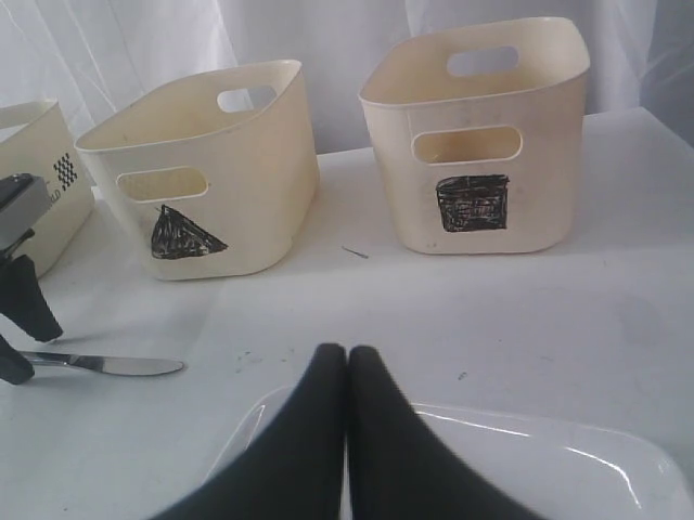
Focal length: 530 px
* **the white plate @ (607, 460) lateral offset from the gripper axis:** 15.1 cm right
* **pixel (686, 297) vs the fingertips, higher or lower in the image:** higher
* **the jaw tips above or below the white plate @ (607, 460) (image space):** above
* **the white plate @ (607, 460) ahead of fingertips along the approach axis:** 14.2 cm
